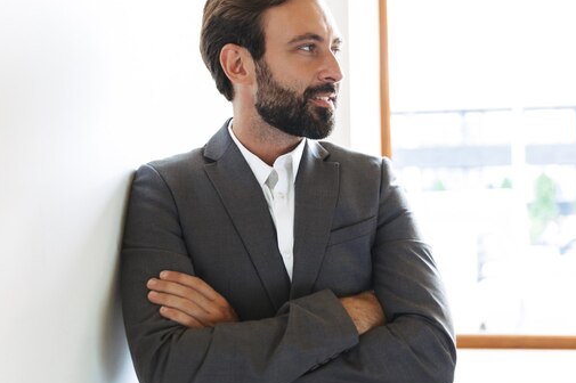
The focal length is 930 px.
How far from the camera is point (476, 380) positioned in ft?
9.22

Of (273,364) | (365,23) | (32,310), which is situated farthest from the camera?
(365,23)

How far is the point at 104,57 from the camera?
167 cm

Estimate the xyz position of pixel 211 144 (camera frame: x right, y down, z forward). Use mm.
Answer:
(-162, -101, 1969)

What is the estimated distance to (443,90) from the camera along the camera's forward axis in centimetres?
340

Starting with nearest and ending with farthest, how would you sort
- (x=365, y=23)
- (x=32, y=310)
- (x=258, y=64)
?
(x=32, y=310) → (x=258, y=64) → (x=365, y=23)

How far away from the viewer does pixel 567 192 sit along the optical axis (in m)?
3.34

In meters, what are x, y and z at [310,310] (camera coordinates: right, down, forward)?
(0.04, 0.22, 1.70)

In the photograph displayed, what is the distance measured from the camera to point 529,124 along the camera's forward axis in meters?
3.36

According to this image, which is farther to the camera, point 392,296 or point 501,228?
point 501,228

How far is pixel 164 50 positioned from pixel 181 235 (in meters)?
0.45

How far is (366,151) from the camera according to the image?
3.24 meters

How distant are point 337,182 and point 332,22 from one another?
35 centimetres

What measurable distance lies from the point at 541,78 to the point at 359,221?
1712 mm

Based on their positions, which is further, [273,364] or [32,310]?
[273,364]

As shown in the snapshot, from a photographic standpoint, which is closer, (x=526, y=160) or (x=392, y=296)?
(x=392, y=296)

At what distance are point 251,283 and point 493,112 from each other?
71.9 inches

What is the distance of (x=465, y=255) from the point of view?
11.2ft

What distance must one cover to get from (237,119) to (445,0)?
63.8 inches

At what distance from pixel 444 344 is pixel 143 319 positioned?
1.87ft

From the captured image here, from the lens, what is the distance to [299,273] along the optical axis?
1.81 metres

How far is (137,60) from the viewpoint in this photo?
72.7 inches

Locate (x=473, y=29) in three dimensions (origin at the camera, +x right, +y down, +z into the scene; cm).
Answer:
(68, -59, 336)
